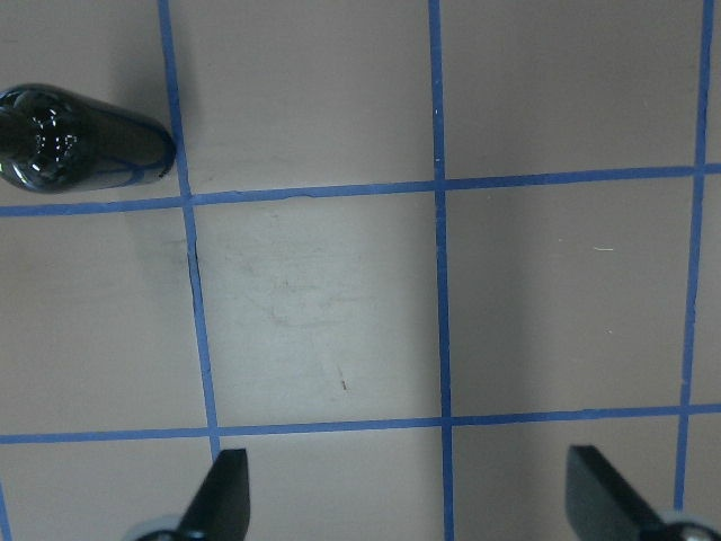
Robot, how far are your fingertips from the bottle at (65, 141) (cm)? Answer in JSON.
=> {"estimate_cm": 30.1}
